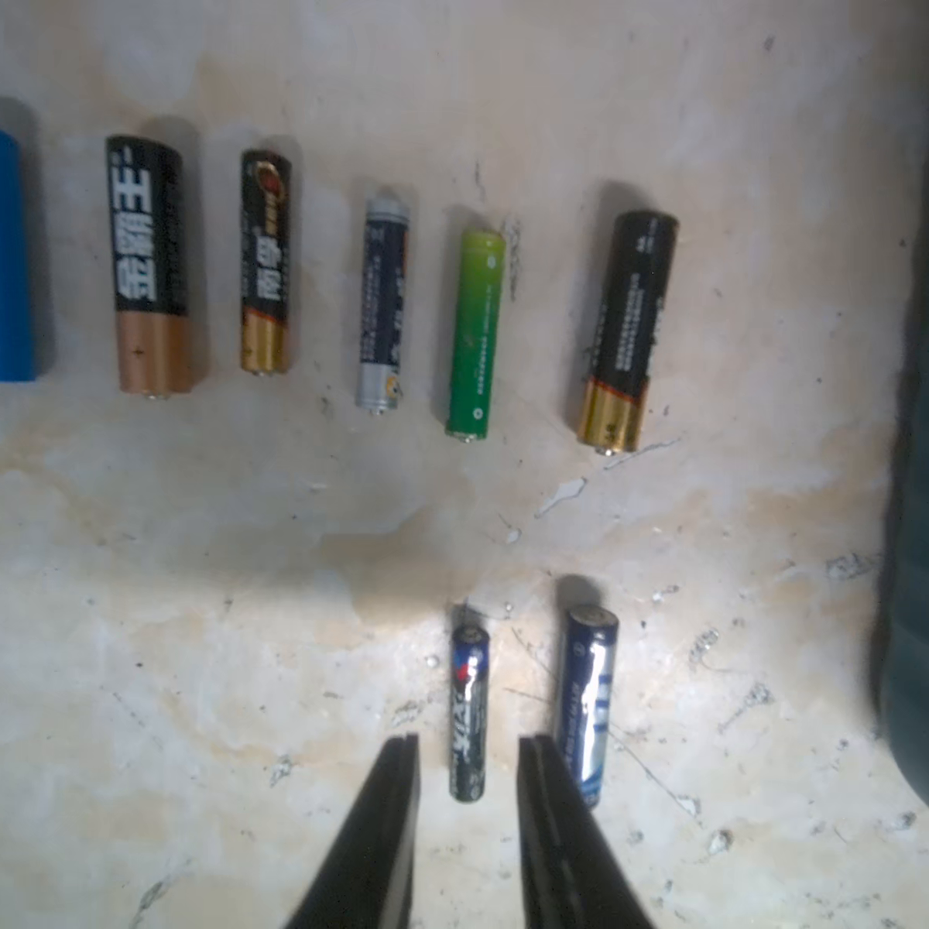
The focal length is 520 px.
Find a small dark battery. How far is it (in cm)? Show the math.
Position in the image: (471, 640)
Opposite edges: (468, 802), (470, 623)
Apparent span = √((470 - 468)² + (802 - 623)²) = 179 px
Actual span ≈ 4.5 cm
Distance from the camera = focal length · actual span / apparent span = 520 · 4.5 / 179 = 13.1 cm
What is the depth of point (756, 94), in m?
0.12
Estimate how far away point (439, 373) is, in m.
0.12
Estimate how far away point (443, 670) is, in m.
0.14
